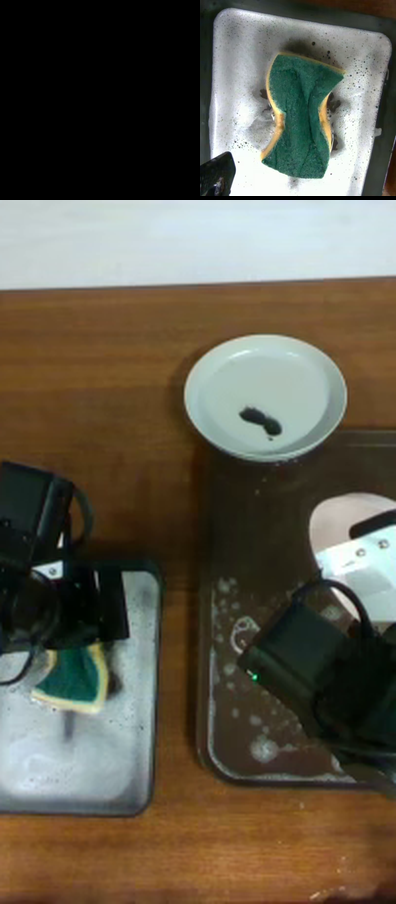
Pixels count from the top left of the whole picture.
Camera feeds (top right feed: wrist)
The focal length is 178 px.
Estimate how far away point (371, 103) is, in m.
0.198
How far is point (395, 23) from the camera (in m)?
0.187
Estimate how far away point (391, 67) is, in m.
0.193
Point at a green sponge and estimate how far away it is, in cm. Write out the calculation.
Location: (302, 117)
Edges: (288, 175), (308, 58)
Size in the image = sqrt((308 - 288)**2 + (175 - 58)**2) = 119 px
True size ~ 11.1 cm
Depth = focal length * true size / size in the image = 178 * 11.1 / 119 = 16.6 cm
